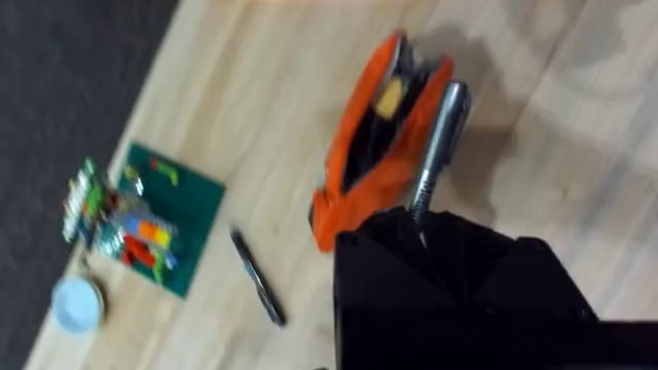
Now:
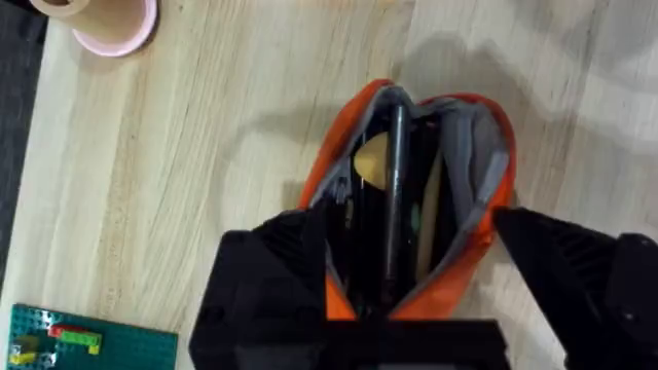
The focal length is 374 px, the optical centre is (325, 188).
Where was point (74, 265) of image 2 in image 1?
[174, 124]
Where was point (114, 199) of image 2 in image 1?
[210, 87]
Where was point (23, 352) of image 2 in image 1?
[132, 169]
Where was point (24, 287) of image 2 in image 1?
[140, 132]
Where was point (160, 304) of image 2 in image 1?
[221, 163]
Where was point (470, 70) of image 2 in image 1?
[465, 53]
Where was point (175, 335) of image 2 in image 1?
[225, 184]
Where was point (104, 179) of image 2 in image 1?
[207, 72]
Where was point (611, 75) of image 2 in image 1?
[561, 78]
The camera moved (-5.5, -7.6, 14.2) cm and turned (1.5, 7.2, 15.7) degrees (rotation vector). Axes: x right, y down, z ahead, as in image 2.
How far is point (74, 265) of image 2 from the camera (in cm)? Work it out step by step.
In image 1: (174, 124)
Lens distortion: small
Corrected for the turn = (174, 124) rotated by (-1.5, -7.2, -15.7) degrees = (106, 183)
Shift in y = 183 - 265 = -82 px
Pixels from centre = 183 - 188 = -5 px
Depth = (focal length * move down - pixels from centre * move ahead) / shift = (374 * (-7.6) - (-5) * 14.2) / (-82) = (-2842.4 - (-71)) / (-82) = -2771.4 / (-82) = 33.8 cm
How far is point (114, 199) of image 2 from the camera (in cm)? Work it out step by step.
In image 1: (210, 87)
Lens distortion: small
Corrected for the turn = (210, 87) rotated by (-1.5, -7.2, -15.7) degrees = (134, 135)
Shift in y = 135 - 199 = -64 px
Pixels from centre = 135 - 188 = -53 px
Depth = (focal length * move down - pixels from centre * move ahead) / shift = (374 * (-7.6) - (-53) * 14.2) / (-64) = (-2842.4 - (-752.6)) / (-64) = -2089.8 / (-64) = 32.7 cm
